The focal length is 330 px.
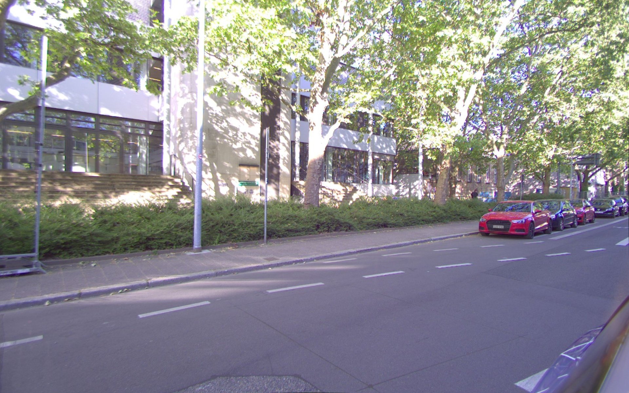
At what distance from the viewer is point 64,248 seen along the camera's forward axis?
21.8 ft

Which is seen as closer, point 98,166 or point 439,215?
point 439,215

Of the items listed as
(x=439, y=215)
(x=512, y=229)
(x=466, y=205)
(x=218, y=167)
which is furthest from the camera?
(x=466, y=205)

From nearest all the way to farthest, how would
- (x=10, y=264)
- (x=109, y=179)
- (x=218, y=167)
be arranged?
(x=10, y=264) < (x=109, y=179) < (x=218, y=167)

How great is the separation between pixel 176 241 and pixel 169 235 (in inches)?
8.1

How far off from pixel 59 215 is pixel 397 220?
11.3 metres

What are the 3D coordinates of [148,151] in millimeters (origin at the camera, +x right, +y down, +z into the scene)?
(-10065, -2471, 20189)

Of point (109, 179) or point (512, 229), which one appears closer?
point (512, 229)

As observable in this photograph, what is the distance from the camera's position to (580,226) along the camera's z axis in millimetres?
16238

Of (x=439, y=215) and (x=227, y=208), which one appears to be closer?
(x=227, y=208)

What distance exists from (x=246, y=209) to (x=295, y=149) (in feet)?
38.2

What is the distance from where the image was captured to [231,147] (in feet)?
57.1

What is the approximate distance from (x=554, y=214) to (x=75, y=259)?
17.0 meters

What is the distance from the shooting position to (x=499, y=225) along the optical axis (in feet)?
40.3

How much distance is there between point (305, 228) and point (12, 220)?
7.10m

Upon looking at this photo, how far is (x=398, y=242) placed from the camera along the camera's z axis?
33.8 ft

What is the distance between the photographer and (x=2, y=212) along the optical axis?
6.67 m

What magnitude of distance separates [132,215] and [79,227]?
1215 mm

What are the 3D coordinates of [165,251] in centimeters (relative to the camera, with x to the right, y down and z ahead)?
(-340, 133, 767)

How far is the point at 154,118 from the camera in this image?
1943 cm

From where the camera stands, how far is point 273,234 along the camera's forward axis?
9.75m

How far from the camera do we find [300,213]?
10.9m

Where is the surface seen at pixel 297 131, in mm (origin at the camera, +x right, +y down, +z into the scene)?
(-832, -3893, 21439)
